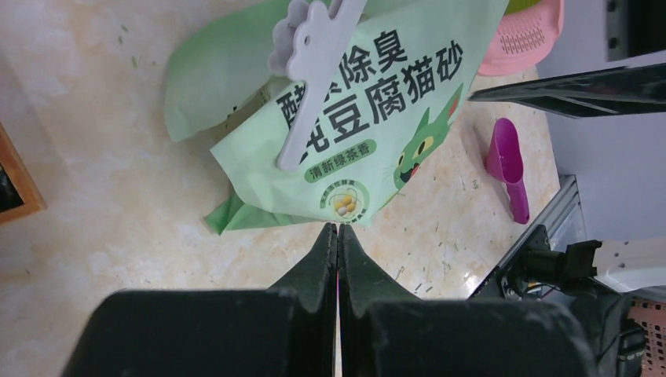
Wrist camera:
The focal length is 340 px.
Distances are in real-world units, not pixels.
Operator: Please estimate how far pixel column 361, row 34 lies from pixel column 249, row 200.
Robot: 0.133 m
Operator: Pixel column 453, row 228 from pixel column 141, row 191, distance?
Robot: 0.423 m
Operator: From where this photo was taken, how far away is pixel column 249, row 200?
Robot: 0.226 m
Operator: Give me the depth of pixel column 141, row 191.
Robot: 0.270 m
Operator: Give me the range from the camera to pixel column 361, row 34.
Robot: 0.224 m
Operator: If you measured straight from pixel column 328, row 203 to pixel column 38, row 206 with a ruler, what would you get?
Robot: 0.177 m
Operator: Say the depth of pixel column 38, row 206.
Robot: 0.196 m
